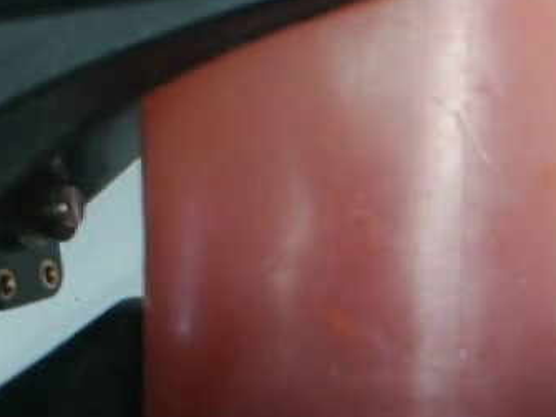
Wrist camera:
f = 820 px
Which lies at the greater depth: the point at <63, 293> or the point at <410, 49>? the point at <63, 293>
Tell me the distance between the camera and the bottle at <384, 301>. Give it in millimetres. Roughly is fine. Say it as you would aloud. eighty-six millimetres
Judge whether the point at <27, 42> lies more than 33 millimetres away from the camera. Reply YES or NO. YES
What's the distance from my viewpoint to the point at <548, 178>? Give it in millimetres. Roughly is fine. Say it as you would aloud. eighty-nine millimetres
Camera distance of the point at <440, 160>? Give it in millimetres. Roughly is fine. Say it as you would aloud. eighty-five millimetres
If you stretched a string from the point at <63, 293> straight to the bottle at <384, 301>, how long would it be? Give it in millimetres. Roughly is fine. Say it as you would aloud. two hundred sixty-five millimetres
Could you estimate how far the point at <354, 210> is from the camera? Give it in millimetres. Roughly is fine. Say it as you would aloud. eighty-six millimetres
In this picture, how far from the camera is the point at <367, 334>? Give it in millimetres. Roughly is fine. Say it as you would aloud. eighty-six millimetres
